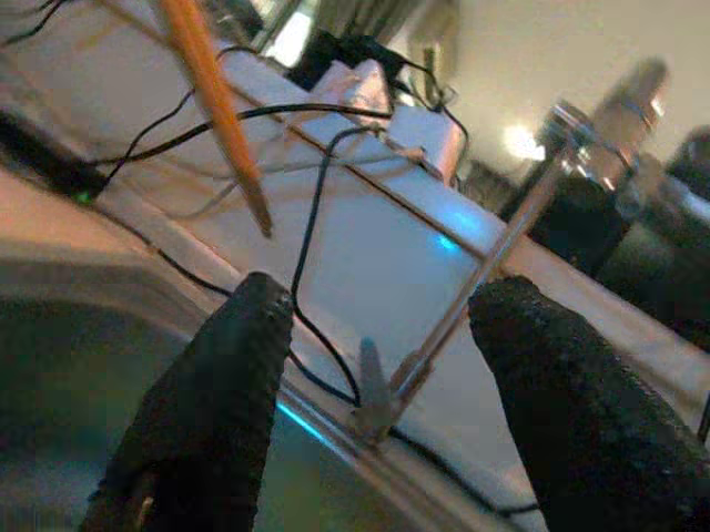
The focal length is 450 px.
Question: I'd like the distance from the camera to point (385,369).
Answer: I'd estimate 17.2 inches.

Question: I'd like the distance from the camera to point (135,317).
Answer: I'd estimate 14.2 inches.

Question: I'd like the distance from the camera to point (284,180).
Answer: I'd estimate 18.3 inches.

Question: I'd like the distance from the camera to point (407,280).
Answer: I'd estimate 17.3 inches.

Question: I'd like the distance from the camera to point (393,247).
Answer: I'd estimate 17.4 inches.

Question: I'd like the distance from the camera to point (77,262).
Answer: I'd estimate 14.4 inches.

